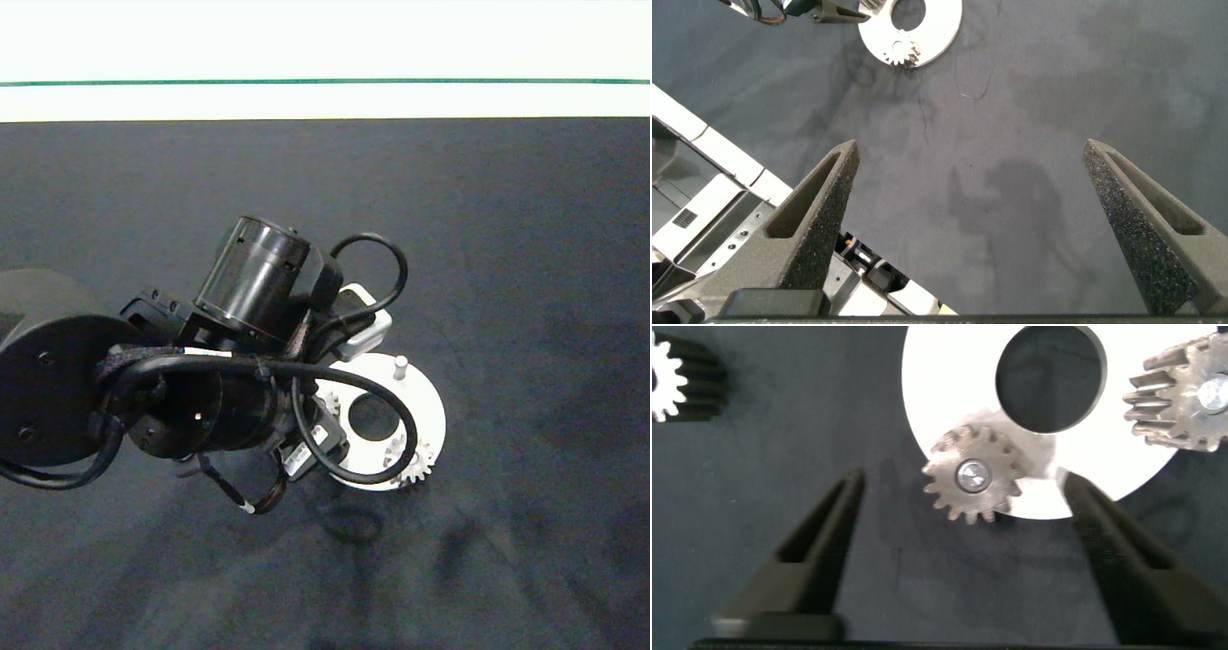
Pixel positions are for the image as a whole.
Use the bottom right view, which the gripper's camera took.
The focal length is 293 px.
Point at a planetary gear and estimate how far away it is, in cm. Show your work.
Pixel: (973, 473)
Opposite edges: (936, 445), (1009, 501)
Span in the image = √((1009 − 936)² + (501 − 445)²) = 92 px
Actual span ≈ 3.7 cm
Distance from the camera = focal length × actual span / span in the image = 293 × 3.7 / 92 = 11.8 cm
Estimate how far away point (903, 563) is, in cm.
17.3
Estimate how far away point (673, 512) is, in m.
0.179
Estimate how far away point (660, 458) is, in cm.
17.0
